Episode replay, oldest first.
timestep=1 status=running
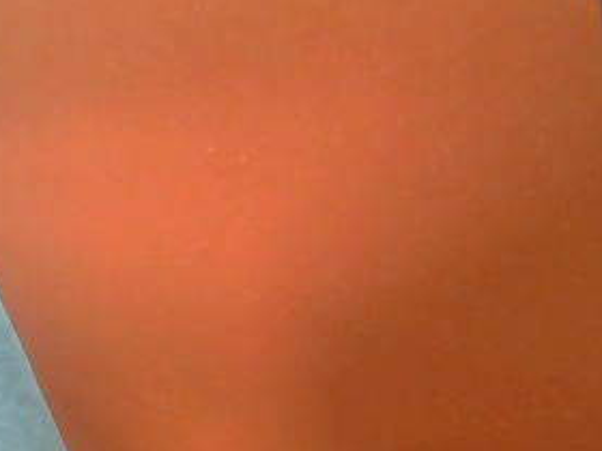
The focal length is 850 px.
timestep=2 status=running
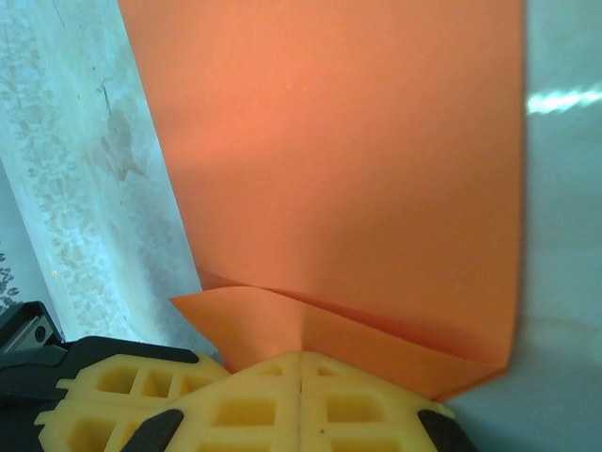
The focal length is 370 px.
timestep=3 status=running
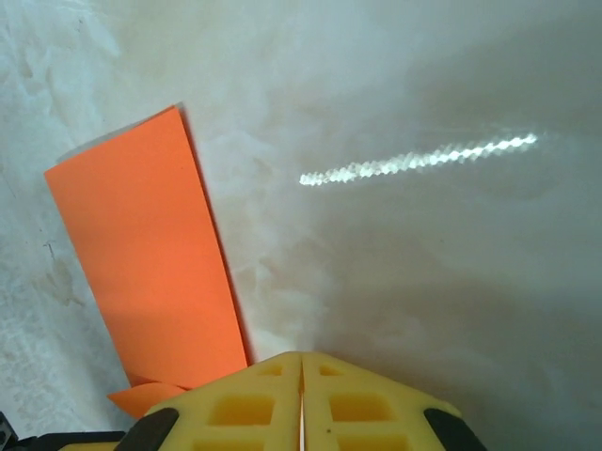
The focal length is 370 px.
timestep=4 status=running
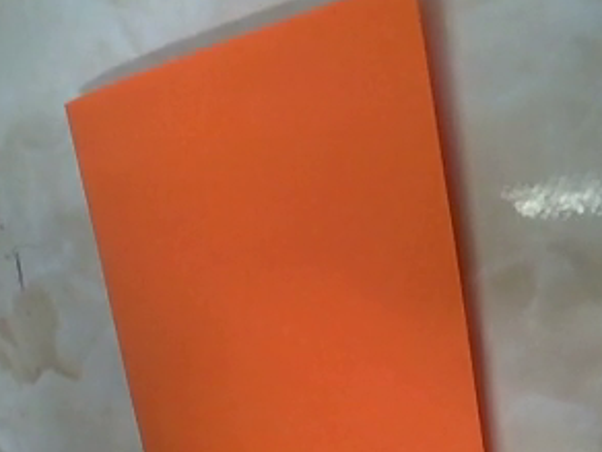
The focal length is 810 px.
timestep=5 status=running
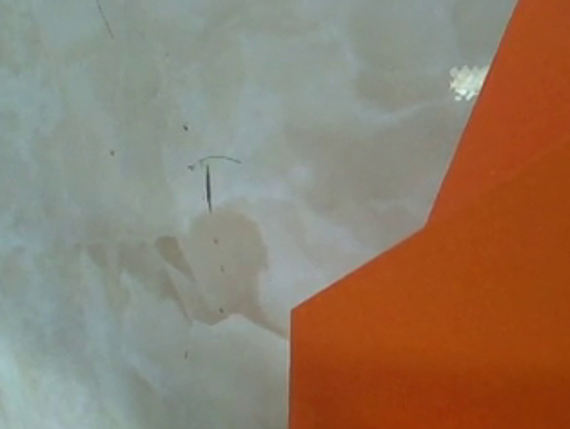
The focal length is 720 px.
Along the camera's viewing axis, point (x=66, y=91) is 19 cm out.
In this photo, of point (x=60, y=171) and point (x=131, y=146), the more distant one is point (x=60, y=171).
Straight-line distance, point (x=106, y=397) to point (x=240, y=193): 10 cm.
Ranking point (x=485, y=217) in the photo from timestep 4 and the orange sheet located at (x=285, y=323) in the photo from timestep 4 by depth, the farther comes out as the orange sheet located at (x=285, y=323) in the photo from timestep 4.
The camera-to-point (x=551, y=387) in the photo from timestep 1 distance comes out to 6 cm.
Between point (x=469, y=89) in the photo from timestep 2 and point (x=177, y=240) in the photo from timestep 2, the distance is 11 cm.
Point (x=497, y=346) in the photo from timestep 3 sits 7 cm from the camera.
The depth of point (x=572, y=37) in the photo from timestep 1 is 5 cm.
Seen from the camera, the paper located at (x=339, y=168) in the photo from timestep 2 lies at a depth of 7 cm.
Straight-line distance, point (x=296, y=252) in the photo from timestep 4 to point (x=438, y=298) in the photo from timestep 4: 3 cm.
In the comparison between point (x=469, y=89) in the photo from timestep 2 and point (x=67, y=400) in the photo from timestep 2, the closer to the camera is point (x=469, y=89) in the photo from timestep 2.
